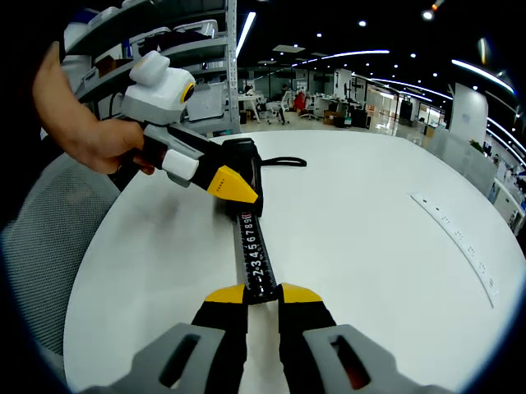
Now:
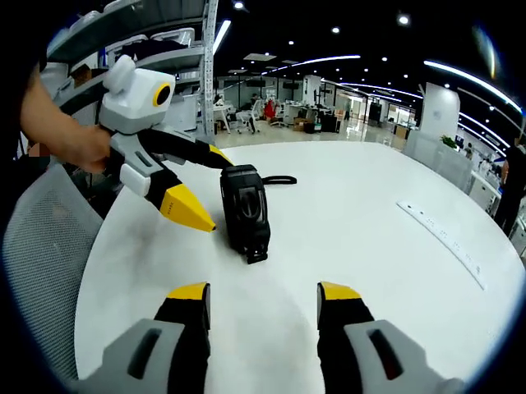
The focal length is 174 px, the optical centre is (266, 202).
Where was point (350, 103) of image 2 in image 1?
[381, 99]
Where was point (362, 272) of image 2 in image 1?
[358, 259]
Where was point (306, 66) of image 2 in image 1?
[335, 59]
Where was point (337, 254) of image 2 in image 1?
[333, 236]
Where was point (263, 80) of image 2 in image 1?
[293, 72]
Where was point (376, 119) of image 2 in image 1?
[406, 118]
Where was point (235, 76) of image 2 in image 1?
[265, 67]
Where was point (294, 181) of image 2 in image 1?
[304, 164]
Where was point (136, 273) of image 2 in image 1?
[138, 235]
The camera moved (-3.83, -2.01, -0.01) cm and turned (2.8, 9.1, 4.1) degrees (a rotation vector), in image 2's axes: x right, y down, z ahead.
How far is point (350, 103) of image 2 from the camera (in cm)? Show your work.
Match in image 1: (381, 99)
Lens distortion: too large to triangulate
Depth by eye ~ 524.7 cm
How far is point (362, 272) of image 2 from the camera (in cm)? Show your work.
Match in image 1: (358, 259)
Lens distortion: too large to triangulate
Depth by eye ~ 17.1 cm
